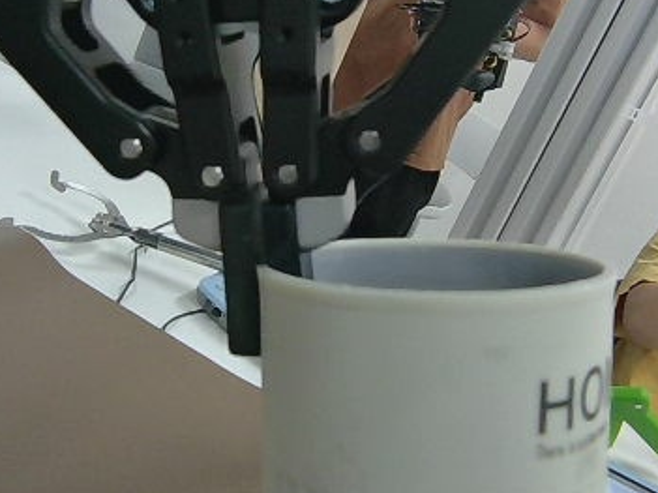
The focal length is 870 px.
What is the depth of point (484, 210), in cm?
57.9
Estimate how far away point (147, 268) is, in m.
1.040
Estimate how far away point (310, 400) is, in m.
0.169
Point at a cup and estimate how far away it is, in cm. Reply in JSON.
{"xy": [435, 370], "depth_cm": 15.7}
